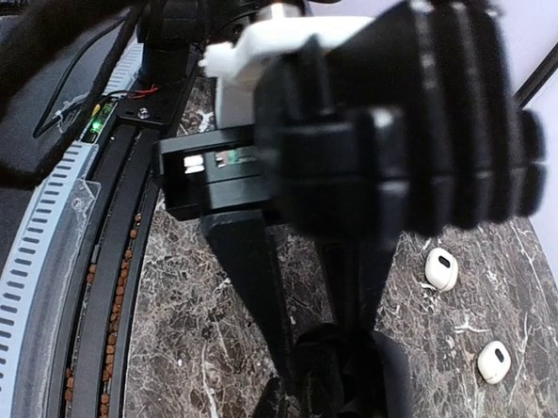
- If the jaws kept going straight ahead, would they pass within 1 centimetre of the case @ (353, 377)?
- No
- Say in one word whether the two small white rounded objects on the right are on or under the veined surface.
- On
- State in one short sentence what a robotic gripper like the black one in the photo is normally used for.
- It is used for grasping and moving objects.
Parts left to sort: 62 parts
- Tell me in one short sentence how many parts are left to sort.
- There are 62 parts left to sort.
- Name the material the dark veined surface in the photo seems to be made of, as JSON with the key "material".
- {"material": "marble or marble-look stone"}
